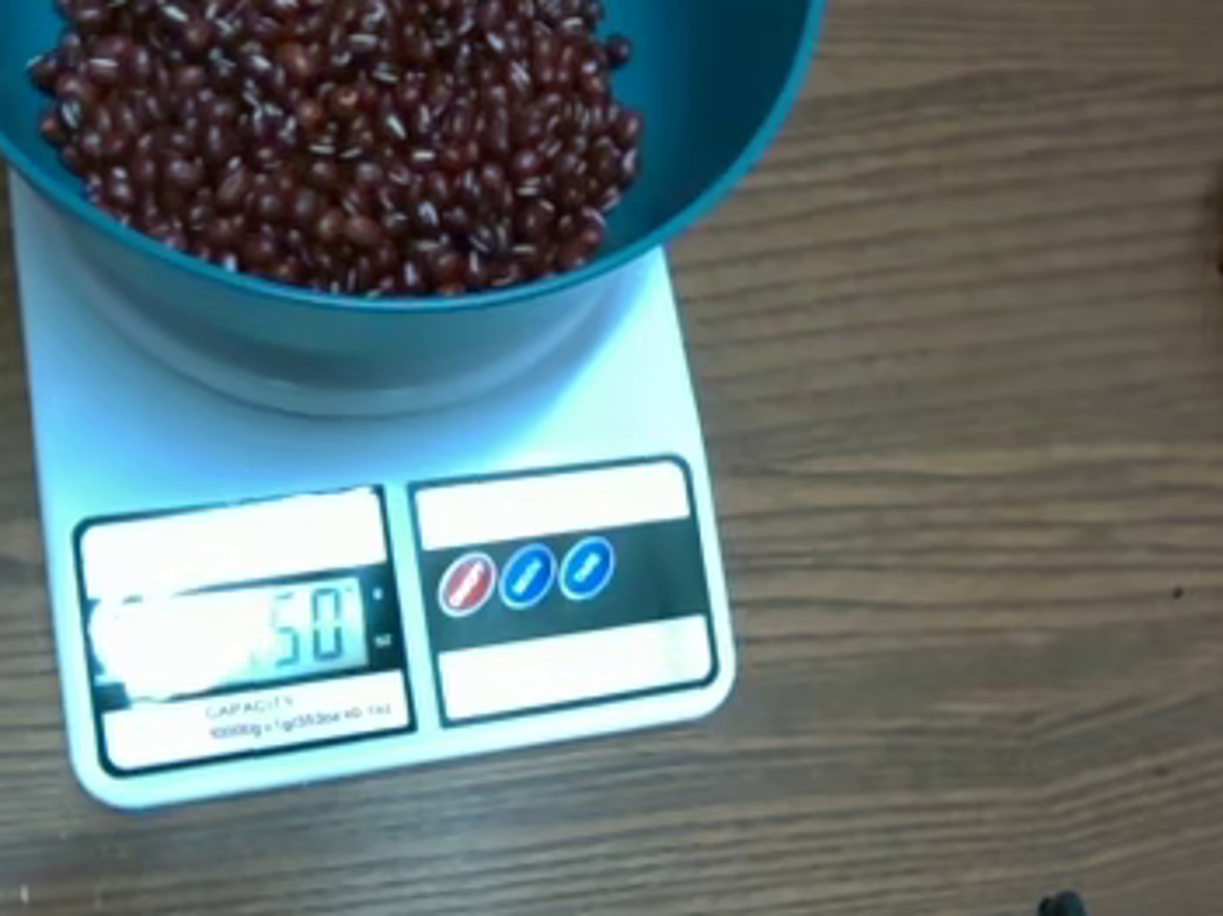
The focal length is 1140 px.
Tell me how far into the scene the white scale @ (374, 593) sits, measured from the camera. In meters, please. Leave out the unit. 0.255
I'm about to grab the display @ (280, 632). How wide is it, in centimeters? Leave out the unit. 2.0
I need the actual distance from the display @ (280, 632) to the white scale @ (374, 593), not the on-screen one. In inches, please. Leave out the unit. 0.9
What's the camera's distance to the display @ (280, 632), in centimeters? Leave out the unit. 25.0
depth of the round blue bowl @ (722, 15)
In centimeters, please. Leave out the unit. 23.2
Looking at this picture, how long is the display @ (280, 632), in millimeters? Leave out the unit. 57
